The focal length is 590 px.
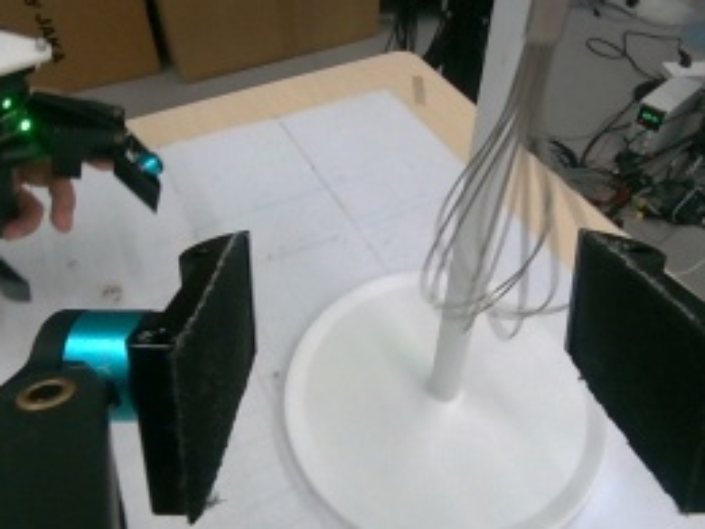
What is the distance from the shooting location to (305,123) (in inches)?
24.28

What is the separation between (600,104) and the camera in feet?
5.855

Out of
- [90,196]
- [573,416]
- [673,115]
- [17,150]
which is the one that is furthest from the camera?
[673,115]

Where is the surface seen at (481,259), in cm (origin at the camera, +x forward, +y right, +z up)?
(28.1, 6.1, 0.3)

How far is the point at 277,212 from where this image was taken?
0.523 meters

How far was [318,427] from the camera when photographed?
14.61 inches

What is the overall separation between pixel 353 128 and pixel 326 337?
0.894 ft

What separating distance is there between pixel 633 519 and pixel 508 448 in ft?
0.254

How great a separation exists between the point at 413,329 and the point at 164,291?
0.198 meters

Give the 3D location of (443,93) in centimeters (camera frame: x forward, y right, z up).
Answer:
(68.1, 10.5, 19.9)

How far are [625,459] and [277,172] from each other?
0.375 m

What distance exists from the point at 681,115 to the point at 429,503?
5.046ft

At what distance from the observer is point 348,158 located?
22.62 inches

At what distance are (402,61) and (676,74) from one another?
138.6 cm

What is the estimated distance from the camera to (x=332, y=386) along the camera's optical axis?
0.391 m

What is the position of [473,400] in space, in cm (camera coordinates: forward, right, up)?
(38.2, 7.8, -8.7)

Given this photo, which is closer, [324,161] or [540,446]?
[540,446]

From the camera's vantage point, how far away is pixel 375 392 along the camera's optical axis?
38.7 cm

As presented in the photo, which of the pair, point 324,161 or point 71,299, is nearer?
point 71,299

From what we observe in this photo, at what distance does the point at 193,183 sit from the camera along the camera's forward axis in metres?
0.556

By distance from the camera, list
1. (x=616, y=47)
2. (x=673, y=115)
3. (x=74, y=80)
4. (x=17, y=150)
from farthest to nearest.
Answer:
(x=616, y=47) → (x=74, y=80) → (x=673, y=115) → (x=17, y=150)

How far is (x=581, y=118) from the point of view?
5.711 ft

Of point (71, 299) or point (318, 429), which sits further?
point (71, 299)
